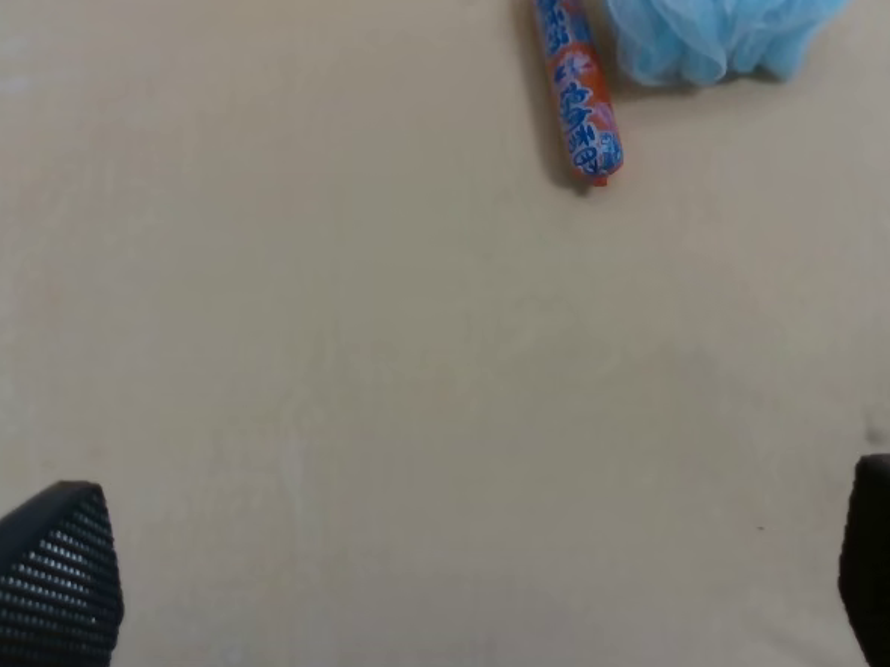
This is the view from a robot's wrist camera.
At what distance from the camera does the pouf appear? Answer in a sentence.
The pouf appears at a camera distance of 17.8 in.
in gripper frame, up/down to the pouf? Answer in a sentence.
In the wrist view, the vertical jog that puts the tool tip in line with the pouf is 1.2 in up.
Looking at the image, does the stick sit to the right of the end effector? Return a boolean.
true
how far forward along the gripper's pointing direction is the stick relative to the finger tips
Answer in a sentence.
Along where the gripper points, the separation between its tips and the stick is 15.4 in.
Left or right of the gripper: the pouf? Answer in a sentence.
With the gripper as reference, the pouf sits to the right.
